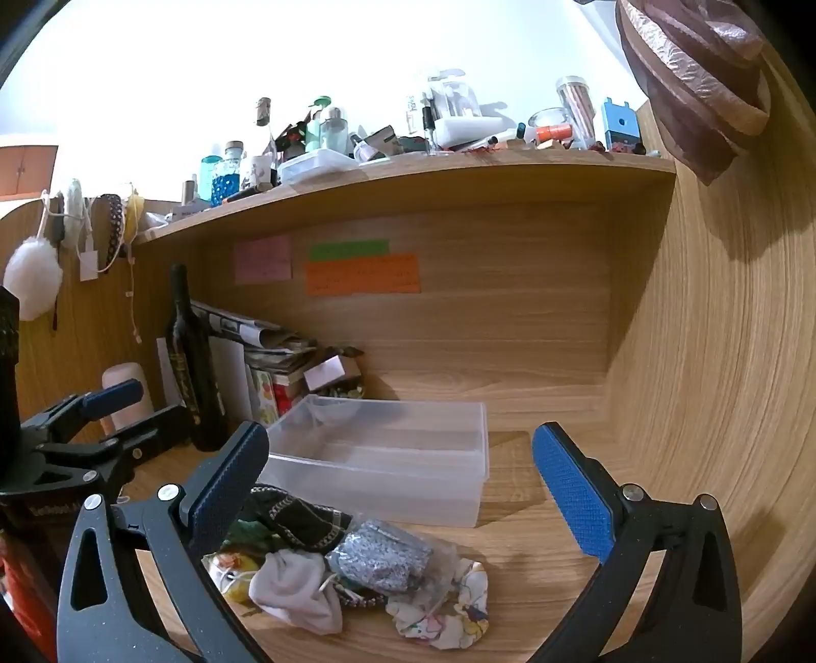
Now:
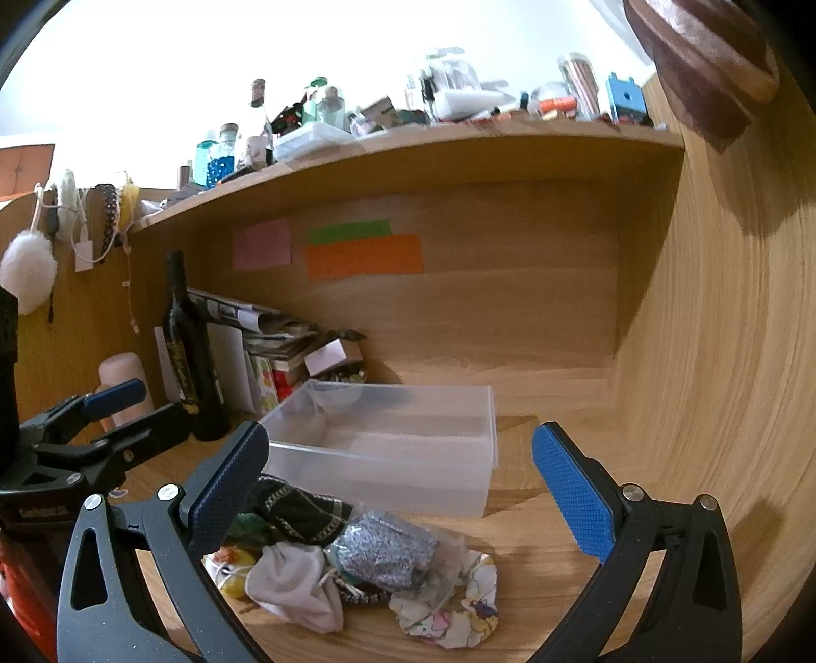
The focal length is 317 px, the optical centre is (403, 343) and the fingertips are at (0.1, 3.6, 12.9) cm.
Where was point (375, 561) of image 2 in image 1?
[373, 567]
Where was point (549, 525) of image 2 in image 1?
[537, 535]
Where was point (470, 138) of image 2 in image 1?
[468, 167]
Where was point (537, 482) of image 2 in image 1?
[528, 493]
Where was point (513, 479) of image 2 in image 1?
[504, 492]
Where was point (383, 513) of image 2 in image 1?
[381, 523]
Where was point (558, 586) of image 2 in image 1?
[547, 592]
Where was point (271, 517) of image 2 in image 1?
[274, 525]
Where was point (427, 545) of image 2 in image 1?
[422, 553]
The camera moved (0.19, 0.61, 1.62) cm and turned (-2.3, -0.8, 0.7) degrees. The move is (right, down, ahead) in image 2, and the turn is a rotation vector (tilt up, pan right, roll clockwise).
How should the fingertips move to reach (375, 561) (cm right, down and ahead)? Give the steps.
In image 1: (373, 567)
Lens distortion: too large to triangulate
Estimated depth ≈ 18.4 cm
Right of the camera ≈ -2.0 cm
Down from the camera ≈ 15.4 cm
From the fingertips = (right, down, depth) − fingertips = (-2.0, 15.4, 18.4) − (0.1, 3.6, 12.9) = (-2.1, 11.8, 5.5) cm
Would closing now pinch that exact spot? no
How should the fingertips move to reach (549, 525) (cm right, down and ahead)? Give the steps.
In image 1: (537, 535)
Lens distortion: too large to triangulate
Estimated depth ≈ 24.9 cm
Right of the camera ≈ 14.3 cm
Down from the camera ≈ 17.9 cm
From the fingertips = (right, down, depth) − fingertips = (14.3, 17.9, 24.9) − (0.1, 3.6, 12.9) = (14.2, 14.3, 12.0) cm
Would closing now pinch that exact spot? no
